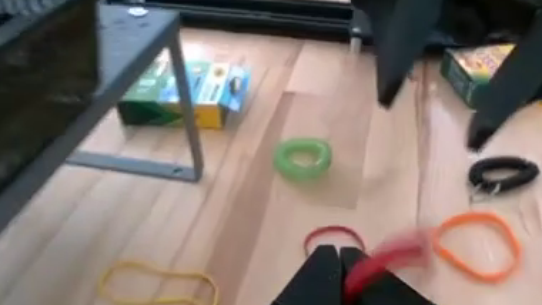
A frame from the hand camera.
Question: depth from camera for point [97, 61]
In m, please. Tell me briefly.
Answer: The camera is 0.216 meters from point [97, 61].

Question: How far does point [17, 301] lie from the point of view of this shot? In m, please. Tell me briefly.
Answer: Point [17, 301] sits about 0.299 meters away.

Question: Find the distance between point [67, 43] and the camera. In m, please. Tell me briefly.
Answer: It's about 0.191 meters away.

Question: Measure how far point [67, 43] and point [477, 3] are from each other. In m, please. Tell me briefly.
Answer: 0.161 meters

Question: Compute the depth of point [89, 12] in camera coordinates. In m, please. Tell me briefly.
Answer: Estimated at 0.199 meters.

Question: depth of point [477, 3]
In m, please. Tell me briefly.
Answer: Maybe 0.178 meters.

